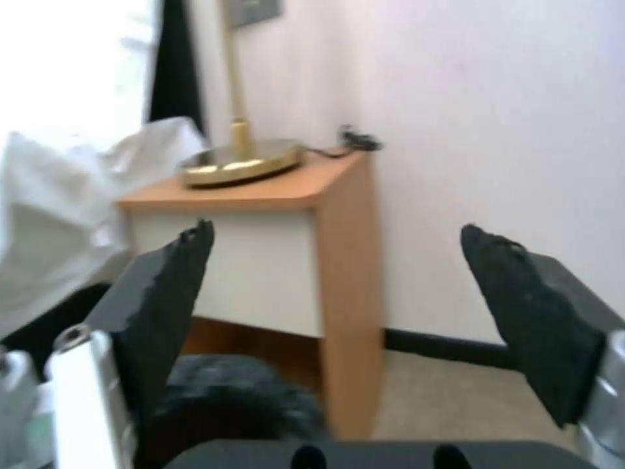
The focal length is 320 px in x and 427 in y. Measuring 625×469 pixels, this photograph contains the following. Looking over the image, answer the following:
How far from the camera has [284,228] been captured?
0.432 metres

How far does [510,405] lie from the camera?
0.682m

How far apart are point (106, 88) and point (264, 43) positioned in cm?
37.0

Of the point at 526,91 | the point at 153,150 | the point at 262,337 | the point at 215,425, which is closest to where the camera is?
the point at 215,425

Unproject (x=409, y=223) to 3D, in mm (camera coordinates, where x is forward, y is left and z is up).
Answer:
(768, -234, 24)

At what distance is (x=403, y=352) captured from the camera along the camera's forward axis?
0.849 metres

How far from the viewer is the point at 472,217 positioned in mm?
705

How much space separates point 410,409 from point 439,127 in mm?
476

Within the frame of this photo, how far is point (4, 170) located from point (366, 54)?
64.8cm

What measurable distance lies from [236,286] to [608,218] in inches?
27.94

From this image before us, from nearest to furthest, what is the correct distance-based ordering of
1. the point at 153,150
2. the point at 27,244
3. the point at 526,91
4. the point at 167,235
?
1. the point at 27,244
2. the point at 167,235
3. the point at 526,91
4. the point at 153,150

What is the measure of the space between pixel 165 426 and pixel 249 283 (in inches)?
9.72

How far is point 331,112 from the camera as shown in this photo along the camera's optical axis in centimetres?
78.0

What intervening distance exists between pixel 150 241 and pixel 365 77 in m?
0.526

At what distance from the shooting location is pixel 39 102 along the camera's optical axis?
64.6 centimetres

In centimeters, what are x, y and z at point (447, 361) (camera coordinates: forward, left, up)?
(80.5, -34.4, -23.9)

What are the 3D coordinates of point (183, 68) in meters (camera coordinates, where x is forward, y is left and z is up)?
(0.859, 0.354, 0.343)

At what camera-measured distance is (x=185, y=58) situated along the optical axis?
86.0 cm

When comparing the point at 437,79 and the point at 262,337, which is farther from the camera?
the point at 262,337

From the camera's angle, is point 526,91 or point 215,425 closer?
point 215,425

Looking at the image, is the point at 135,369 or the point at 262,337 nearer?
the point at 135,369

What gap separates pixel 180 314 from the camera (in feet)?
0.319

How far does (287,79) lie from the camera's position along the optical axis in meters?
0.806
